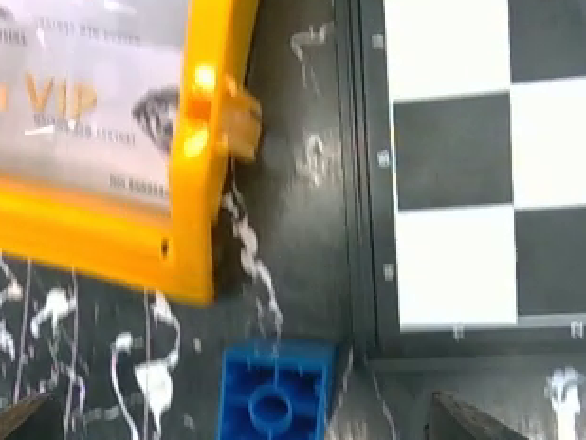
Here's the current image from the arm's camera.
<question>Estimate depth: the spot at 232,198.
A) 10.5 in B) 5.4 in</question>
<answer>A)</answer>
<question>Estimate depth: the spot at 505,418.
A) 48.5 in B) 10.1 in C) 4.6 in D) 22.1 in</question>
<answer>B)</answer>
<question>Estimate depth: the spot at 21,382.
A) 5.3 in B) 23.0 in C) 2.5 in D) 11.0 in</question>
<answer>D)</answer>
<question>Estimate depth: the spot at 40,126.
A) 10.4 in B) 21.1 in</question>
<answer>A)</answer>
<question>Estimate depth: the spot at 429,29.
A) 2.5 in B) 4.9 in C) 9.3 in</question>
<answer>C)</answer>
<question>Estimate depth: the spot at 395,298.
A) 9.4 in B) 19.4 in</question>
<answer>A)</answer>
